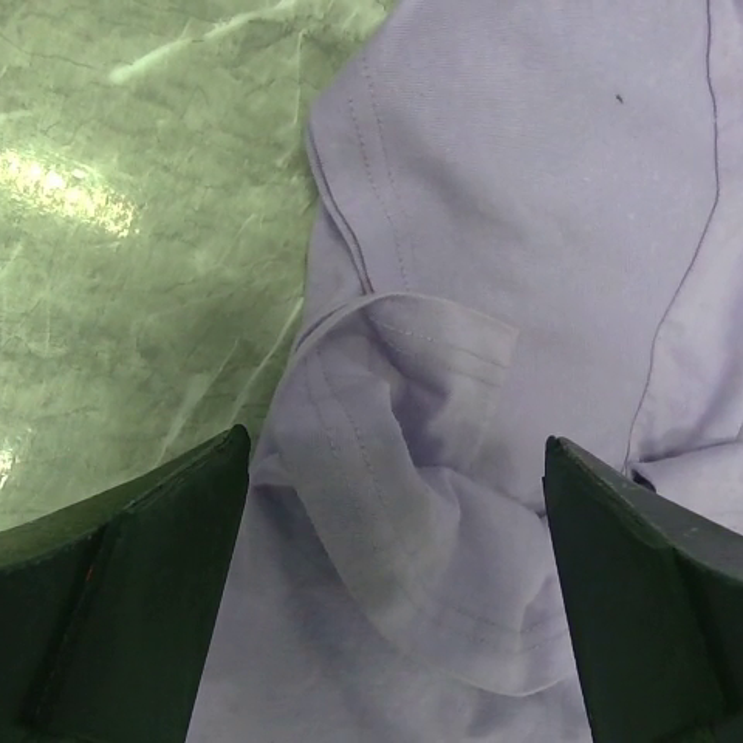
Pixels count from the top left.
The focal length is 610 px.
### How far is the fingertip position from the cloth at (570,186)?
Distance is 12.6 cm.

